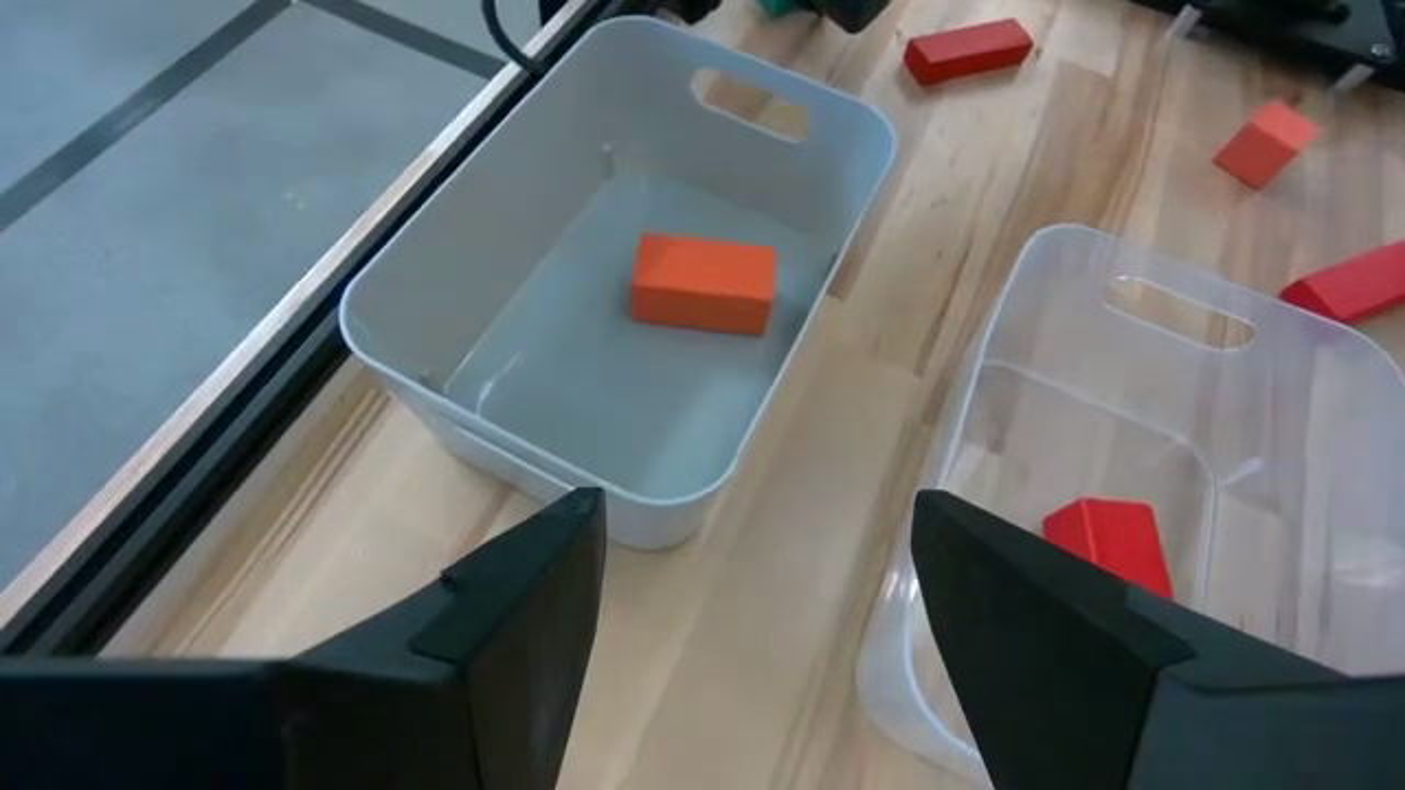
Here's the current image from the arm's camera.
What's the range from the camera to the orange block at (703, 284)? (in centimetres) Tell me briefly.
The orange block at (703, 284) lies at roughly 30.4 centimetres from the camera.
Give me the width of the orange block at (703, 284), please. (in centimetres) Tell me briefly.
The orange block at (703, 284) measures 4.0 centimetres across.
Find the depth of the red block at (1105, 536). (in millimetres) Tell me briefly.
The estimated depth of the red block at (1105, 536) from the camera is 265 millimetres.
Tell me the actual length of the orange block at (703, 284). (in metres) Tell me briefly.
Measured along its longest side, the orange block at (703, 284) is about 0.061 metres.
